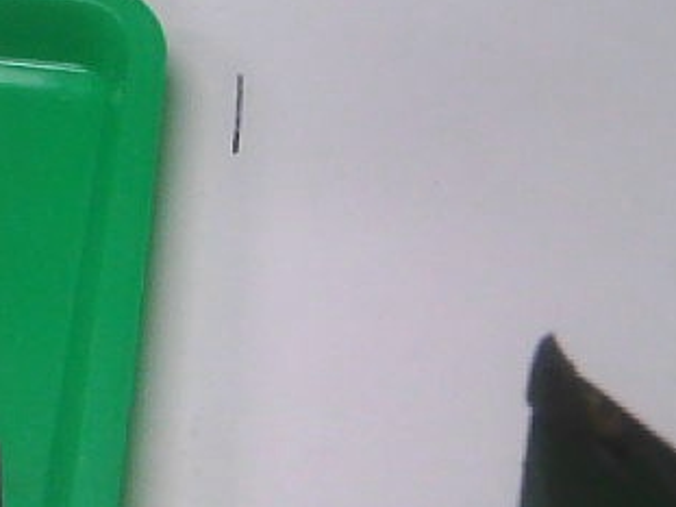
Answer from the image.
### Estimate depth: the spot at 542,414. (Unit: inches) Just the number.
4.3

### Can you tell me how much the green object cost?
Can't tell from the photo.

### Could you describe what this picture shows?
Part of a green tray-like object lies on a pale surface with a short thin dark mark or strip near it, and a blurry dark shape pokes in at the lower right.

### Need depth of the white table at 522,109 from the camera. (Unit: inches) Just the number.
17.2

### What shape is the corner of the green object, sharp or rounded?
It is rounded.

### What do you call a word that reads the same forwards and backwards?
A word that reads the same both ways is called a palindrome.

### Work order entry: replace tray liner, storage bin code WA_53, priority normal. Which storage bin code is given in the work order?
The storage bin code is WA_53.

### Measure how far the spot at 251,434 and the white table at 522,109 are from each other. (Unit: inches) Just the number.
7.0

### How far does the spot at 205,66 lie from the point of view of this shot, in inches? Just the number.
16.6

